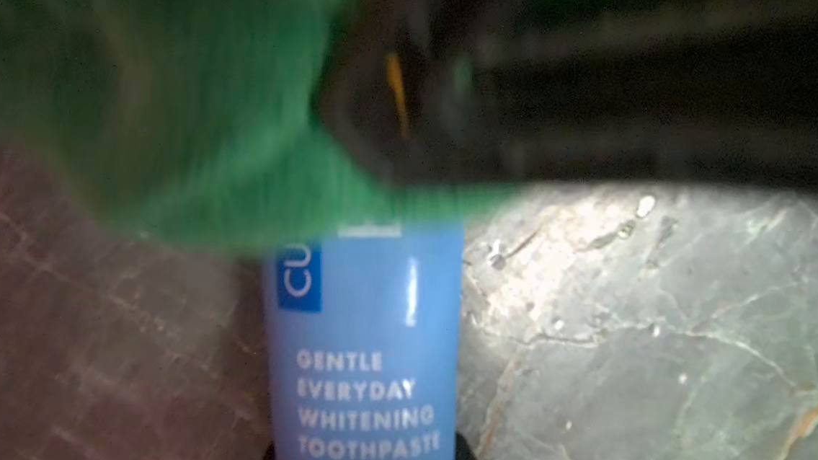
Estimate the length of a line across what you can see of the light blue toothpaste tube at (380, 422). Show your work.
Physical size ~ 2.8 cm
Endpoints: (271, 422), (455, 422)
Size in pixels = 455 - 271 = 184 px
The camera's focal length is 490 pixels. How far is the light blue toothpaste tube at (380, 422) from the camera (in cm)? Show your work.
Distance = focal length * physical size / size in pixels = 490 * 2.8 / 184 = 7.5 cm
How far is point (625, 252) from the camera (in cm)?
9.5
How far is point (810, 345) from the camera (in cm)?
9.8
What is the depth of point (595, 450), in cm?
9.9
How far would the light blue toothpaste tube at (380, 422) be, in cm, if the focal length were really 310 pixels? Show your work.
Distance = focal length * physical size / size in pixels = 310 * 2.8 / 184 = 4.7 cm
